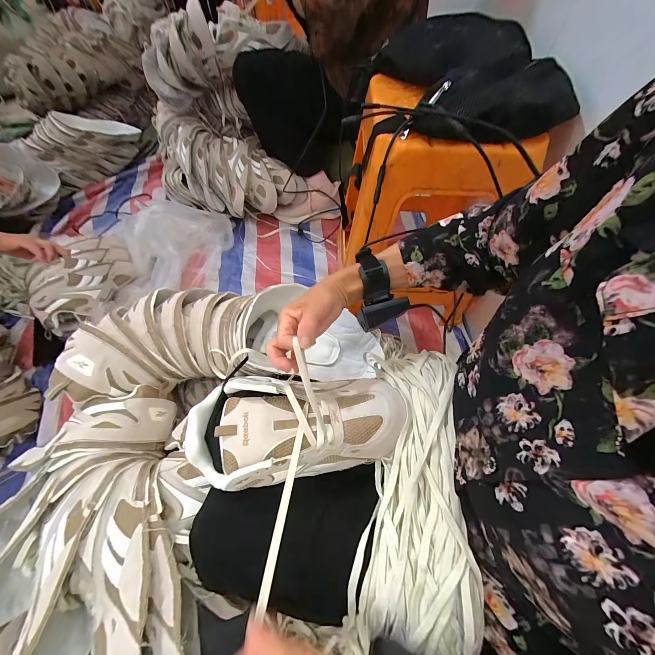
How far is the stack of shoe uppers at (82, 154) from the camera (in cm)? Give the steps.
Edge pixels: (23, 140), (135, 157)
True size ≈ 40.7 cm
Size in pixels = √((135 - 23)² + (157 - 140)²) = 113 px
Focal length ≈ 280 px
Depth = focal length × true size / size in pixels = 280 × 40.7 / 113 = 100.8 cm
